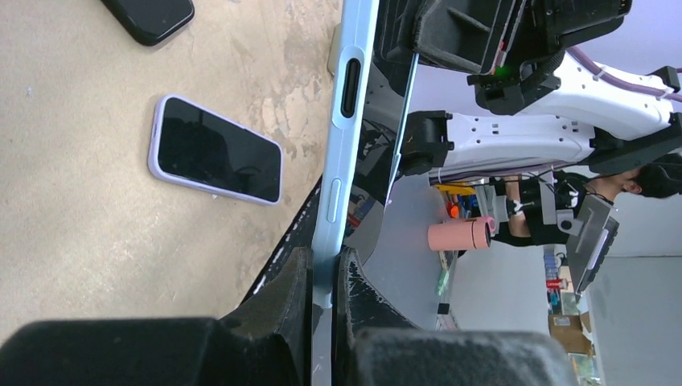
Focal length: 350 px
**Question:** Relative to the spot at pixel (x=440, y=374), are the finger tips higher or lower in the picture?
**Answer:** Higher.

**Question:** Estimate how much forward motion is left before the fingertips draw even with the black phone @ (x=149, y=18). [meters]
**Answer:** Approx. 0.216m.

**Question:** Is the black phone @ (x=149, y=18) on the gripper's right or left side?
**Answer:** Left.

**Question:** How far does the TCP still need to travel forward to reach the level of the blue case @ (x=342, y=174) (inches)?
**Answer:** Approx. 0.2in.

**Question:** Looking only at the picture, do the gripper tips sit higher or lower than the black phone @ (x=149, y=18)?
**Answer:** Lower.

